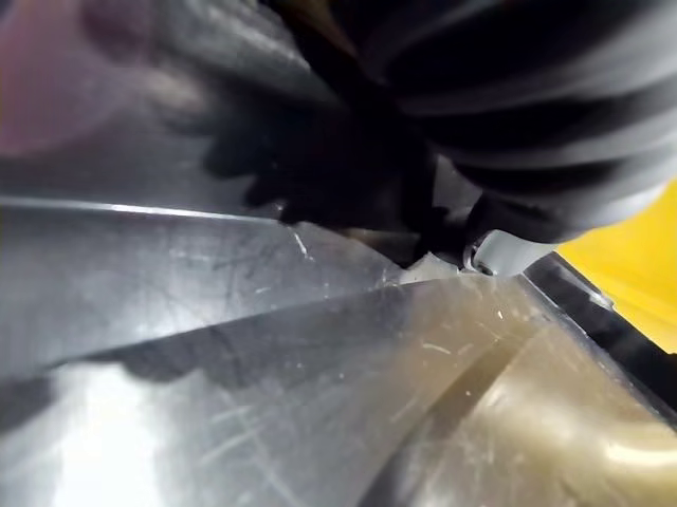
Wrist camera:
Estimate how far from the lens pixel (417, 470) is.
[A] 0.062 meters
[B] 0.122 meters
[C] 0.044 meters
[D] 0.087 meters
[D] 0.087 meters
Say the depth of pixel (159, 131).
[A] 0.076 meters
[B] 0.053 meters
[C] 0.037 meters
[A] 0.076 meters
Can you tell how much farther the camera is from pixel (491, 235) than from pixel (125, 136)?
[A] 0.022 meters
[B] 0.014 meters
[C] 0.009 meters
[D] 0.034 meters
[D] 0.034 meters
